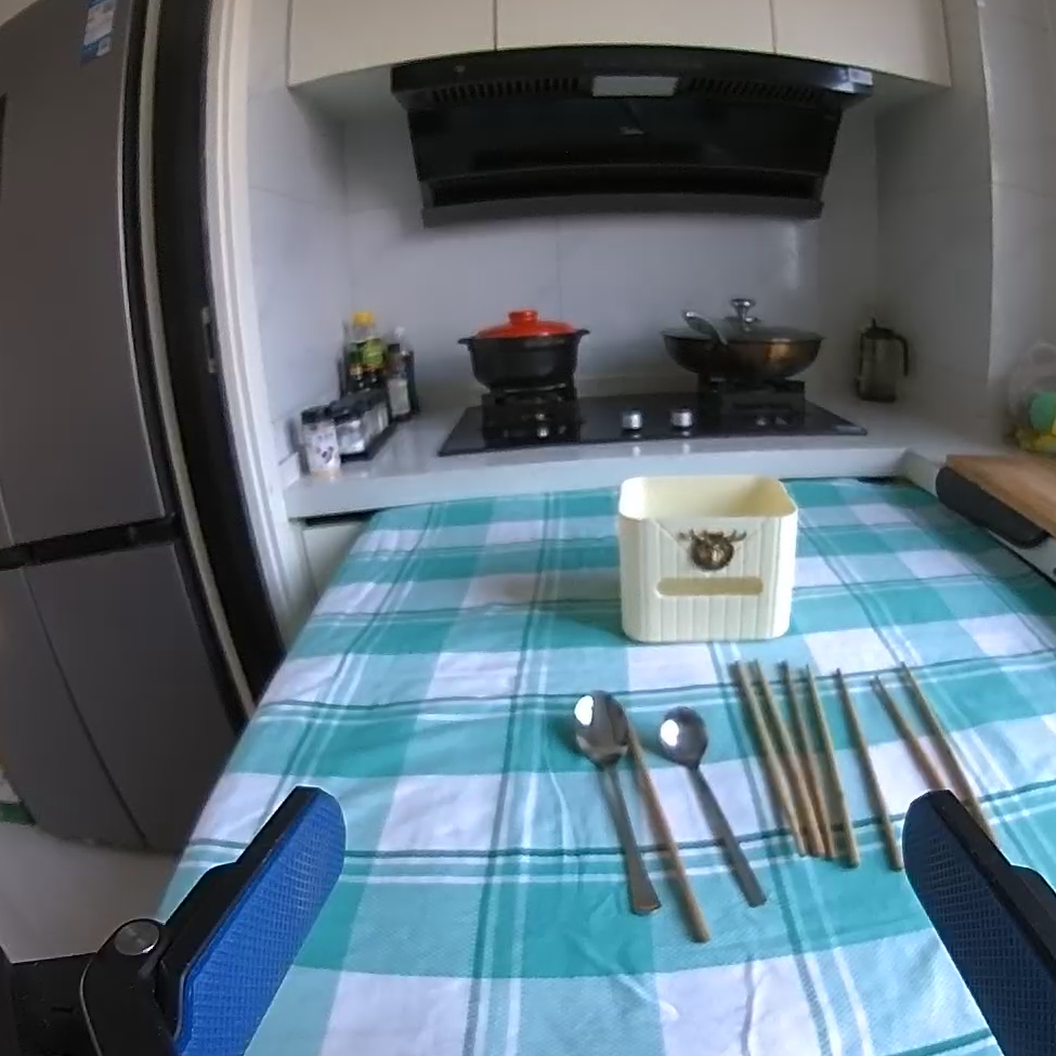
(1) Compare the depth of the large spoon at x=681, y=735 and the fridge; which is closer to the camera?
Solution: The large spoon
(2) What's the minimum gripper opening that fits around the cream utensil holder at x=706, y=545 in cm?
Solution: 15.9 cm
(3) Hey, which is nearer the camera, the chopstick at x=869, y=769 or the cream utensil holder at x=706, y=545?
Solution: The chopstick
